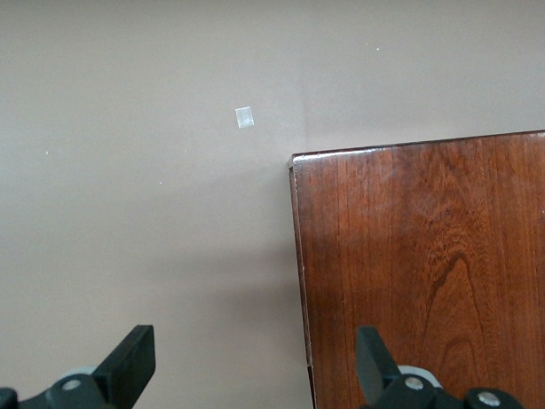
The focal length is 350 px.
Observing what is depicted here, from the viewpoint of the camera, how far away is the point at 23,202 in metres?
0.55

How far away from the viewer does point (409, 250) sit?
1.113ft

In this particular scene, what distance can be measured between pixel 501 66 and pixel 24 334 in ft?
2.88

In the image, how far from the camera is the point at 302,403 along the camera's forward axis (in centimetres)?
57.0

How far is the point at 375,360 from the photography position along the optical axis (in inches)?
4.66

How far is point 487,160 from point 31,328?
697 mm

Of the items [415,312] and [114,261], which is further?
[114,261]

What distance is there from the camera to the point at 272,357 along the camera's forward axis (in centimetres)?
56.5

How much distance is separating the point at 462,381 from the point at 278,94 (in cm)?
44.1

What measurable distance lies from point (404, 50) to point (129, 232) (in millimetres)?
517

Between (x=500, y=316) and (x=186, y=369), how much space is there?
466 mm

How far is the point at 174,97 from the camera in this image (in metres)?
0.53

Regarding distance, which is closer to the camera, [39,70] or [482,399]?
[482,399]

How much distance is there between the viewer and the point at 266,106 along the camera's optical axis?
0.54 m

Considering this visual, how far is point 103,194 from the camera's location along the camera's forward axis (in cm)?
54.7

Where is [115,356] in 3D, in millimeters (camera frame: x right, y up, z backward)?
(-57, -56, -125)

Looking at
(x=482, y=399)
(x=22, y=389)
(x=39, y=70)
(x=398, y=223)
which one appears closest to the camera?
(x=482, y=399)

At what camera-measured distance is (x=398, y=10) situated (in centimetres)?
52.1

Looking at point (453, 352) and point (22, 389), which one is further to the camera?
point (22, 389)

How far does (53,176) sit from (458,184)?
22.43 inches

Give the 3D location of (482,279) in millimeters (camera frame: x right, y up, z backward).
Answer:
(212, -76, -341)

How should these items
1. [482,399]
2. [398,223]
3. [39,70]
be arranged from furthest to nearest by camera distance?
[39,70], [398,223], [482,399]

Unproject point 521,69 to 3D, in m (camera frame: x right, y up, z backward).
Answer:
(0.386, 0.209, -0.525)
